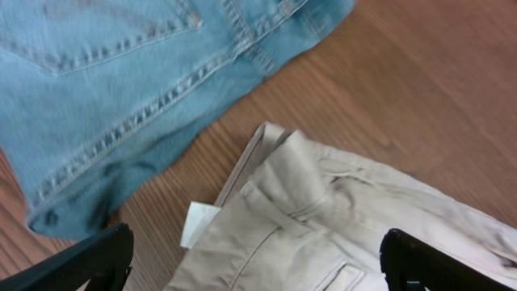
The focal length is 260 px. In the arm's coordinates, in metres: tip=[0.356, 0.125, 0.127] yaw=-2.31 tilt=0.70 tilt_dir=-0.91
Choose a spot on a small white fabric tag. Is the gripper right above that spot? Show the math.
Small white fabric tag: pixel (202, 213)
Spot straight below the gripper: (236, 222)
Error right in the image: about -0.028 m
Error up in the image: about 0.007 m
Image right, in the arm's axes = (cos(yaw), sin(yaw)) = (cos(-2.31), sin(-2.31)) = (-0.674, -0.739)
Image up, in the arm's axes = (-sin(yaw), cos(yaw)) = (0.739, -0.674)
Move = error right * image right + error up * image up = -0.028 * (-0.674, -0.739) + 0.007 * (0.739, -0.674) = (0.024, 0.016) m
New position = tip + move = (0.356, 0.125) + (0.024, 0.016) = (0.380, 0.141) m
Distance to move = sqrt(0.024^2 + 0.016^2) = 0.029 m
Lined up (within 0.02 m)? 0.029 >= 0.02, so no
